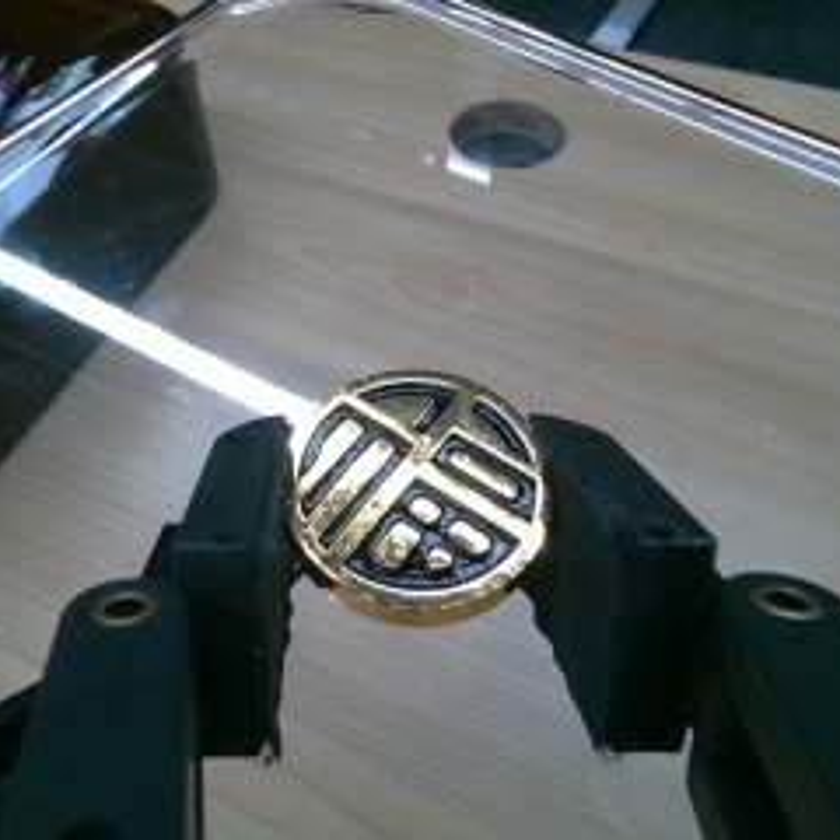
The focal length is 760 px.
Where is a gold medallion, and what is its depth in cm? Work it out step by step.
Position in the image: (418, 505)
Edges: (418, 372), (418, 621)
Apparent size = 621 - 372 = 249 px
True size ~ 3.1 cm
Distance = focal length * true size / apparent size = 760 * 3.1 / 249 = 9.5 cm
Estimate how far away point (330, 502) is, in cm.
9.0
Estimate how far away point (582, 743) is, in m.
0.189
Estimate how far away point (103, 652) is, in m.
0.062
